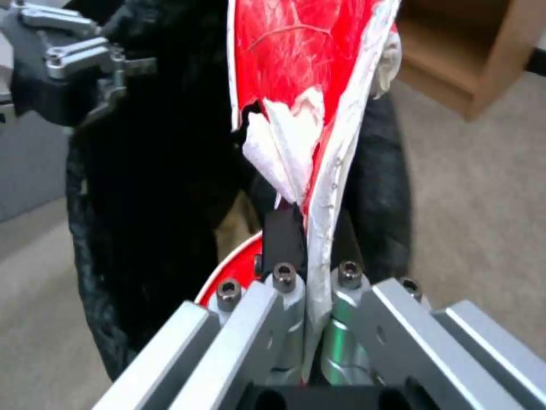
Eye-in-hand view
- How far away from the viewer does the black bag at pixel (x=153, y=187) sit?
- 28.9 centimetres
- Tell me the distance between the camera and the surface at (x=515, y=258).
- 51.3 centimetres
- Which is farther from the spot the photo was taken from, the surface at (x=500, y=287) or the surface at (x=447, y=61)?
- the surface at (x=447, y=61)
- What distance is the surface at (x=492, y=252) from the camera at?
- 52.3 centimetres
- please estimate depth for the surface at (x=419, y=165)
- 66.0 centimetres
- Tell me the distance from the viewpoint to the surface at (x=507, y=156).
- 65.9 centimetres
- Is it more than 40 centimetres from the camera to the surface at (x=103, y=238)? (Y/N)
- N
